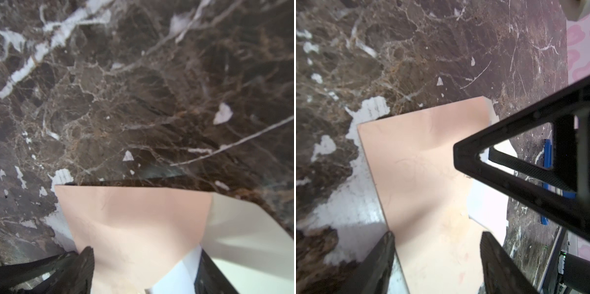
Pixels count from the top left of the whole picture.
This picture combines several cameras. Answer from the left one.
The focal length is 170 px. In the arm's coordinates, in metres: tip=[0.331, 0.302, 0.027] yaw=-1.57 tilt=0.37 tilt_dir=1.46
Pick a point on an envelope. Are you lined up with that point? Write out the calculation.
Envelope: pixel (131, 218)
Spot straight below the gripper: (145, 225)
Gap right in the image ≈ -0.011 m
Gap up in the image ≈ 0.001 m
Image right, in the arm's axes = (cos(yaw), sin(yaw)) = (cos(-1.57), sin(-1.57)) = (0.001, -1.000)
Image up, in the arm's axes = (-sin(yaw), cos(yaw)) = (1.000, 0.001)
Move = gap right * image right + gap up * image up = -0.011 * (0.001, -1.000) + 0.001 * (1.000, 0.001) = (0.001, 0.011) m
New position = tip + move = (0.331, 0.302) + (0.001, 0.011) = (0.332, 0.313) m
Length of the move = sqrt(0.001^2 + 0.011^2) = 0.011 m
Lined up (within 0.02 m)? 0.011 < 0.02, so yes
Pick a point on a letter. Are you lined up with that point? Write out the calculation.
Letter: pixel (177, 277)
Spot straight below the gripper: (145, 225)
Gap right in the image ≈ 0.023 m
Gap up in the image ≈ -0.034 m
Image right, in the arm's axes = (cos(yaw), sin(yaw)) = (cos(-1.57), sin(-1.57)) = (0.001, -1.000)
Image up, in the arm's axes = (-sin(yaw), cos(yaw)) = (1.000, 0.001)
Move = gap right * image right + gap up * image up = 0.023 * (0.001, -1.000) + (-0.034) * (1.000, 0.001) = (-0.034, -0.023) m
New position = tip + move = (0.331, 0.302) + (-0.034, -0.023) = (0.297, 0.279) m
Length of the move = sqrt((-0.034)^2 + (-0.023)^2) = 0.041 m
Lined up (within 0.02 m)? 0.041 >= 0.02, so no
